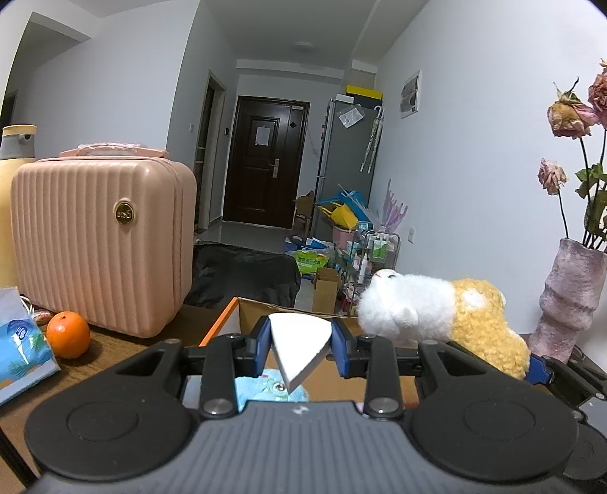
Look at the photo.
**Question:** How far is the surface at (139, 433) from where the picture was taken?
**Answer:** 4.3 centimeters

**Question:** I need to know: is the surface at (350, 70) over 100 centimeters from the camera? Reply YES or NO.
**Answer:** YES

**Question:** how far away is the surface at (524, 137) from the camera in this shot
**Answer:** 70.4 centimeters

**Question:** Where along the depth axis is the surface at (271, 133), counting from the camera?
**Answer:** 425.9 centimeters

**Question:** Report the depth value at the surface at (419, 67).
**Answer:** 164.4 centimeters

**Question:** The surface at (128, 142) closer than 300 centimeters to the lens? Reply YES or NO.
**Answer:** YES

